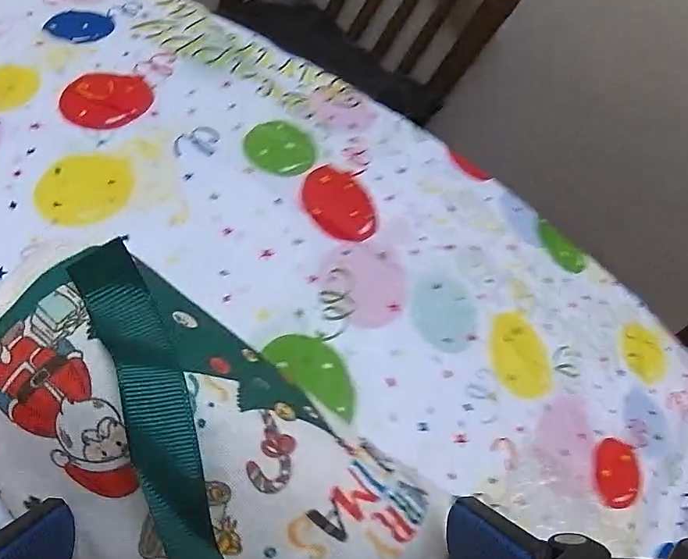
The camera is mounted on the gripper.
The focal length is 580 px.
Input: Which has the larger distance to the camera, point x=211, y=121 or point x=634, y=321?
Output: point x=634, y=321
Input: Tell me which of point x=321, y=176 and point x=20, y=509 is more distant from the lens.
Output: point x=321, y=176
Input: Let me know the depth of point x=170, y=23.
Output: 32.5 centimeters
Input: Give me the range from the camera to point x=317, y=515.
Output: 13.5 centimeters
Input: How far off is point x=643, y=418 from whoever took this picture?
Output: 30.0 centimeters
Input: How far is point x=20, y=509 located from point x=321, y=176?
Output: 21.1 centimeters
